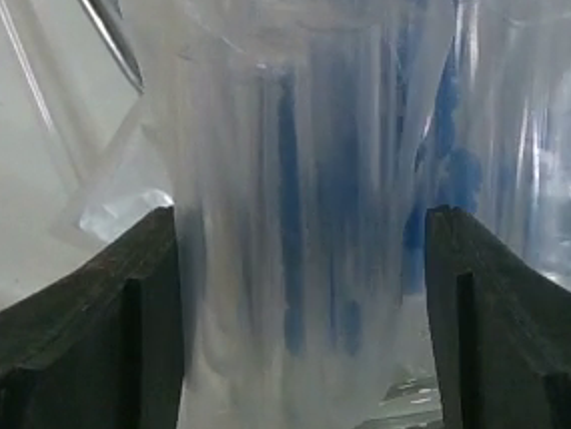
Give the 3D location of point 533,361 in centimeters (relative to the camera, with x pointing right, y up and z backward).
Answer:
(2.4, -1.4, -7.6)

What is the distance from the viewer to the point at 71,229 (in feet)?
0.889

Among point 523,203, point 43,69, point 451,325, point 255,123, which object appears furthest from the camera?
point 43,69

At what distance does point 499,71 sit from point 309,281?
0.061m

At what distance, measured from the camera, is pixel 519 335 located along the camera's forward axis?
8.4 cm

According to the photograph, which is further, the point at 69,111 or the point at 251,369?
the point at 69,111

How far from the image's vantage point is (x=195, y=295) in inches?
6.06

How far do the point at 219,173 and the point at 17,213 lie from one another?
14.4 centimetres

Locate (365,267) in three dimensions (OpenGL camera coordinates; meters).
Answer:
(0.017, -0.011, -0.163)

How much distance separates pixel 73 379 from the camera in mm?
88

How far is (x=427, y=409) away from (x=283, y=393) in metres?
0.062

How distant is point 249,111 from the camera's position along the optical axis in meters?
0.145

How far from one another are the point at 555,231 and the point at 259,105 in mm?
75

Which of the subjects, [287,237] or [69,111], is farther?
[69,111]

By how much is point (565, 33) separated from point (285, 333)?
87mm

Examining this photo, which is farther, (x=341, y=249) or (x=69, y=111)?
(x=69, y=111)

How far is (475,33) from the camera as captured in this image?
16.6 cm

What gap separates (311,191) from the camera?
15.6 cm

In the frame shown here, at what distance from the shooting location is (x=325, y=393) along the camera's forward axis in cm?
16.9

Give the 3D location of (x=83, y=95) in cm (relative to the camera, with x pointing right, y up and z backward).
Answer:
(-6.5, 3.9, -25.7)

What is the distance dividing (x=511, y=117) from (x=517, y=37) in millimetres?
18

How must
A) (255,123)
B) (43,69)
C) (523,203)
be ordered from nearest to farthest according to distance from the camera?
(255,123)
(523,203)
(43,69)

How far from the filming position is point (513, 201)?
0.173 m
